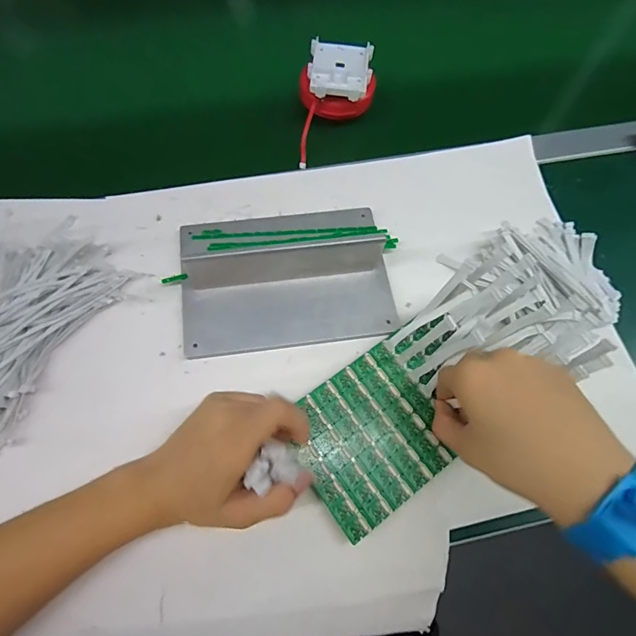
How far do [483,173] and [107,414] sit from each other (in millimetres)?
460

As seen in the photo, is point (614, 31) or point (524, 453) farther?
point (614, 31)

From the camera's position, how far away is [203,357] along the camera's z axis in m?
0.342

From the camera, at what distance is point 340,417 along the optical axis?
0.327m

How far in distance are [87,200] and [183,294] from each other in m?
0.154

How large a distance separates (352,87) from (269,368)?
1.042 feet

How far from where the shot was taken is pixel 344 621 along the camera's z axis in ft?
1.061

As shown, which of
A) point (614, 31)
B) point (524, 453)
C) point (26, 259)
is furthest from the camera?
point (614, 31)

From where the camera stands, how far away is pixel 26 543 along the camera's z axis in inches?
9.79

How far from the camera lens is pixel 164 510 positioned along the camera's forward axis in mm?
265

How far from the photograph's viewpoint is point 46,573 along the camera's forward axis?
9.87 inches

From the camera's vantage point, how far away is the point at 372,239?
1.109 feet

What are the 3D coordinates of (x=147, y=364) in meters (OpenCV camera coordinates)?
(-0.153, 0.041, 0.337)

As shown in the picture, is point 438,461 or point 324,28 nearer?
point 438,461

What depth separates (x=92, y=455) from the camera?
1.065ft

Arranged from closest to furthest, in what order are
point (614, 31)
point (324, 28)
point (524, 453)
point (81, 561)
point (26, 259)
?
point (524, 453)
point (81, 561)
point (26, 259)
point (324, 28)
point (614, 31)

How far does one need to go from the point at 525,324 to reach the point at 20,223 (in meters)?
0.461

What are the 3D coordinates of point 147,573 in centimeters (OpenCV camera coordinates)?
(-12.6, 18.6, 27.7)

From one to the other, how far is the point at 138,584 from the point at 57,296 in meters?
0.242

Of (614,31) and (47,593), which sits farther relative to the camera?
(614,31)

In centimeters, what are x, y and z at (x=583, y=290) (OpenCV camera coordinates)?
(25.0, -2.6, 38.5)

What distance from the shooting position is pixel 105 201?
1.292 ft

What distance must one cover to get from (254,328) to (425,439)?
0.577 feet
